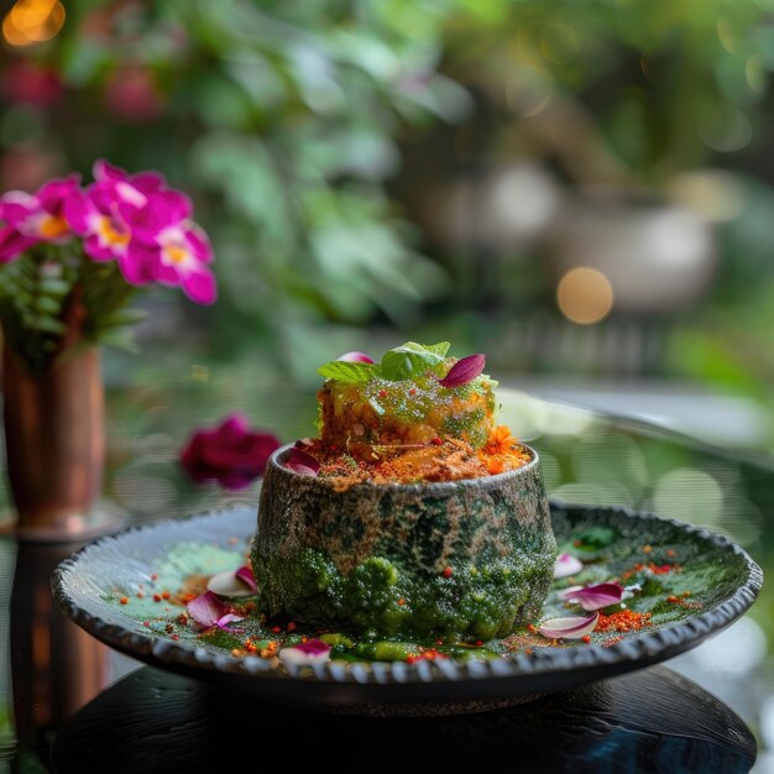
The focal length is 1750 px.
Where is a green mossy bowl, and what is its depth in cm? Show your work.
Location: (404, 553)
Edge pixels: (254, 550), (555, 555)
Span in pixels = √((555 − 254)² + (555 − 550)²) = 301 px
True span ≈ 9.7 cm
Distance from the camera = focal length × true span ÷ span in pixels = 1750 × 9.7 ÷ 301 = 56.4 cm
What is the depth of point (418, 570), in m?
0.557
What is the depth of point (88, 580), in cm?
58.7
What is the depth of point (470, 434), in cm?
58.8
